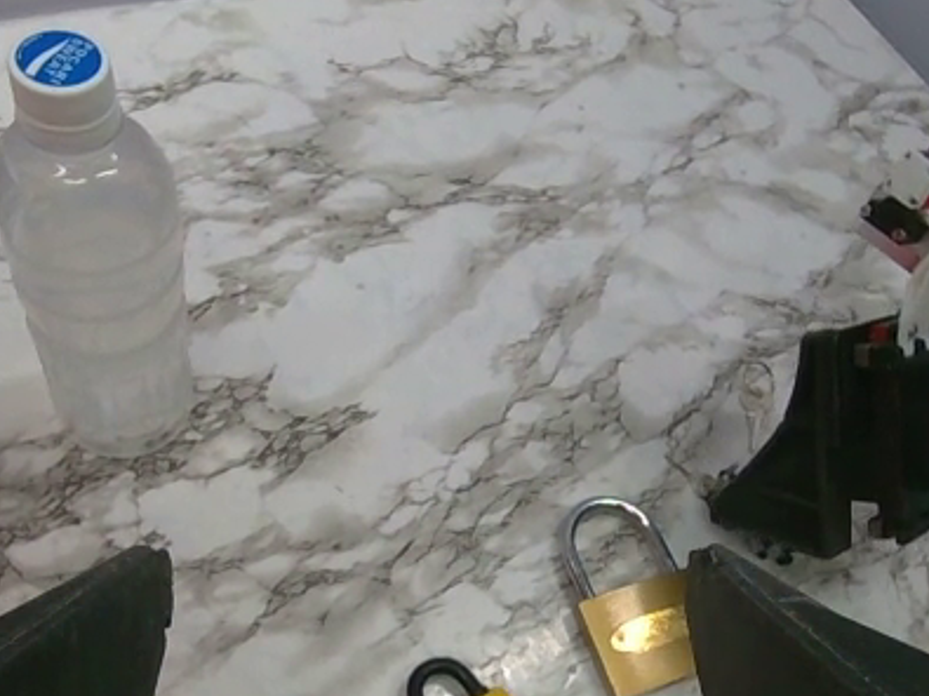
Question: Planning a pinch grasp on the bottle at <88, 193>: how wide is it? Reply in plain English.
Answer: That'd be about 6.1cm.

